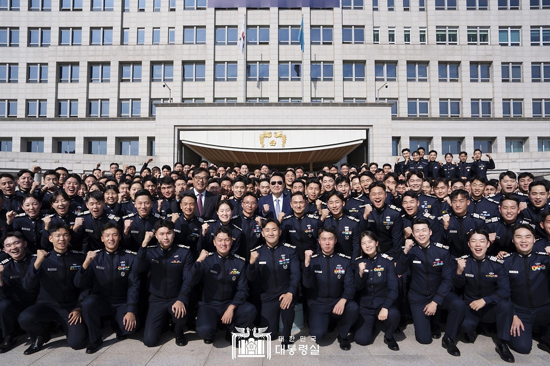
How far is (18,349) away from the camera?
5.35 meters

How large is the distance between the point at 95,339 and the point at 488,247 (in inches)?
280

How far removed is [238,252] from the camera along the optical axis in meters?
6.73

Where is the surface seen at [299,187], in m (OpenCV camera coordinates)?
(0.62, 0.11, 8.52)

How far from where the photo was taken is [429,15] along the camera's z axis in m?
32.7

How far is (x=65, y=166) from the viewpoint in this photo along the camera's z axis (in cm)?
2372

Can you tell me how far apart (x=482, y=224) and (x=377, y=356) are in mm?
3610

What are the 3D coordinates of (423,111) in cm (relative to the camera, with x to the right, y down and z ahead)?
(1399, -671, 3241)

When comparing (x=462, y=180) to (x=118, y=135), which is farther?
(x=118, y=135)

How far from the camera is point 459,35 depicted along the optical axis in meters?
33.0

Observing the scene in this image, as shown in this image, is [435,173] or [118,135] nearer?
[435,173]

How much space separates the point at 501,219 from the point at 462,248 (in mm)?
962

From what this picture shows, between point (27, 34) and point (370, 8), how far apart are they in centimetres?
3360

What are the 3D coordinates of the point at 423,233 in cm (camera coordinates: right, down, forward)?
(256, 88, 592)

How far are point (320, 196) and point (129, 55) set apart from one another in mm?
30773

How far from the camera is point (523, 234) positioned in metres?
5.68

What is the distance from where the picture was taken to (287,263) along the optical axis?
6.13 metres

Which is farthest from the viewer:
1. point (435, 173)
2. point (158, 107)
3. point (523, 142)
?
point (523, 142)

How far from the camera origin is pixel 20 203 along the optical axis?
807cm

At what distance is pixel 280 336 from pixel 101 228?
3.87m

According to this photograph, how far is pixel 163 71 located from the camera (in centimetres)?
3291

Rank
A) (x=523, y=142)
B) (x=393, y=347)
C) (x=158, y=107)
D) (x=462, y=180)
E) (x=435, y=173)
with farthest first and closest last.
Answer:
(x=523, y=142) → (x=158, y=107) → (x=435, y=173) → (x=462, y=180) → (x=393, y=347)
